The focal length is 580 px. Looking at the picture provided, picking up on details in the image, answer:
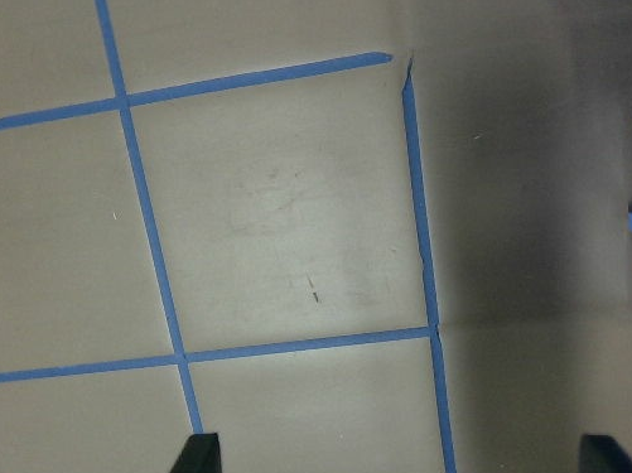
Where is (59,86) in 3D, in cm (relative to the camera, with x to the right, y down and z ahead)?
(-22.1, -12.9, 52.0)

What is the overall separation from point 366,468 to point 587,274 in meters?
0.274

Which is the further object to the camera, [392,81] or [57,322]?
[57,322]

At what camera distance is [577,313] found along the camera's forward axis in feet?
1.627

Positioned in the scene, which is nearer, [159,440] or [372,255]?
[372,255]

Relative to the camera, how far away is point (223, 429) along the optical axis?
1.867 ft

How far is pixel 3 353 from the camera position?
0.586 m

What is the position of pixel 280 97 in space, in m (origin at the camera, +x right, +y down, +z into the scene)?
(-0.029, -0.116, 0.494)

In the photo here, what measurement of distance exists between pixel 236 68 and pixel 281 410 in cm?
31.4

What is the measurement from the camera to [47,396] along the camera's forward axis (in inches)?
23.21

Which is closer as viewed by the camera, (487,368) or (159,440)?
(487,368)

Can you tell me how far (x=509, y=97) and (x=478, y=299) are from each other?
17.2 cm

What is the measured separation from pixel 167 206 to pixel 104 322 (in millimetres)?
133

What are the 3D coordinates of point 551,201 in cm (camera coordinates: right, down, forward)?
(19.6, -2.9, 48.0)

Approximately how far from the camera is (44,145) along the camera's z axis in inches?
21.00

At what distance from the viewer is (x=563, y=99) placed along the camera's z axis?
462 millimetres

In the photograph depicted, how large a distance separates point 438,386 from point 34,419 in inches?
16.01

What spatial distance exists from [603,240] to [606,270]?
0.027m

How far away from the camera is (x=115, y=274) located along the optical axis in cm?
55.0

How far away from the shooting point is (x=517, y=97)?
18.38 inches

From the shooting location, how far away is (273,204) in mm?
515
